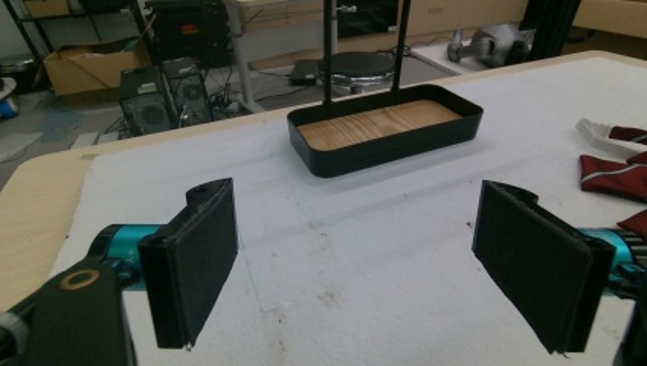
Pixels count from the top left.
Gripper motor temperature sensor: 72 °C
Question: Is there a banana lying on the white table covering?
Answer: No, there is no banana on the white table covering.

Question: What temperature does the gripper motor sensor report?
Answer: The gripper motor sensor reports a temperature of 72 °C.

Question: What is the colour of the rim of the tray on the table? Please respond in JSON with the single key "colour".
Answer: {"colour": "black"}

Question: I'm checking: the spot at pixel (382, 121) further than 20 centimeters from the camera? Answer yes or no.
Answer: Yes.

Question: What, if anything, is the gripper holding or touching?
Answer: The gripper is not holding or touching anything.

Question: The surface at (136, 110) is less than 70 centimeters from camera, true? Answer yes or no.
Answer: No.

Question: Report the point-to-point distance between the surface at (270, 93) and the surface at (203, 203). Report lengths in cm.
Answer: 225 centimeters.

